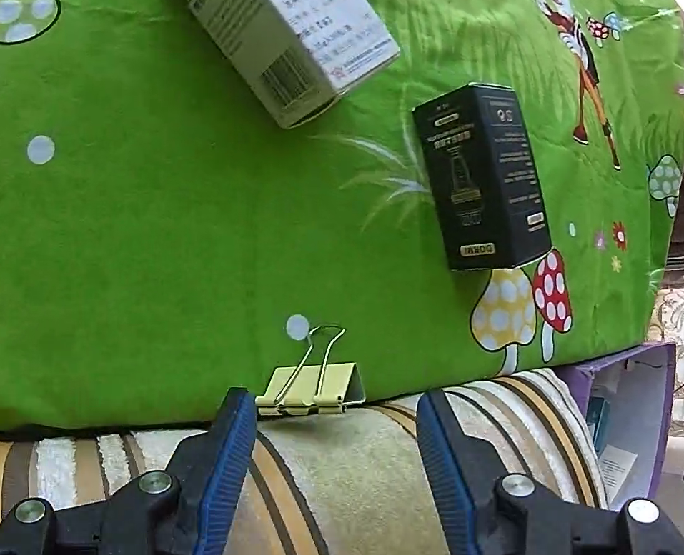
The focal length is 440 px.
**Please determine whether point (371, 389) is closer to the camera than point (167, 553).**
Nope.

**Tell me how far it is between point (349, 289) and point (531, 55). No need to be exact.**
Approximately 0.25 metres.

**What is the depth value of point (531, 55)? No need to be exact.**
Approximately 0.28 metres.

**I'm checking: point (321, 275) further than 0.2 metres from the camera?**
Nope.

